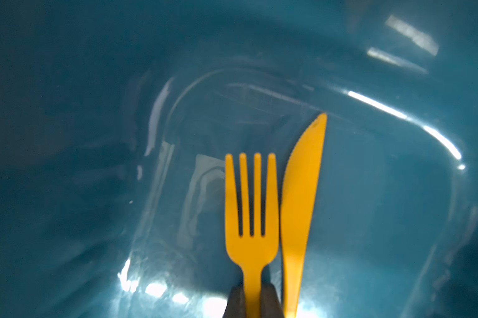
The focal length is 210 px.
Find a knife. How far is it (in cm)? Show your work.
Pixel: (299, 208)
Edges: (280, 222), (310, 227)
Size in the image = √((310 - 280)² + (227 - 222)²) = 30 px
Real size ≈ 1.3 cm
Distance = focal length × real size / size in the image = 210 × 1.3 / 30 = 9.1 cm
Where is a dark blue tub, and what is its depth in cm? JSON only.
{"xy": [74, 157], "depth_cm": 6.2}
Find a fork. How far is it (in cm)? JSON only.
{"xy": [251, 251], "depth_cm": 8.8}
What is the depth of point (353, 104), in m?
0.081
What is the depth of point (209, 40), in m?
0.074
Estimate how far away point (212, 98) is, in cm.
8.1
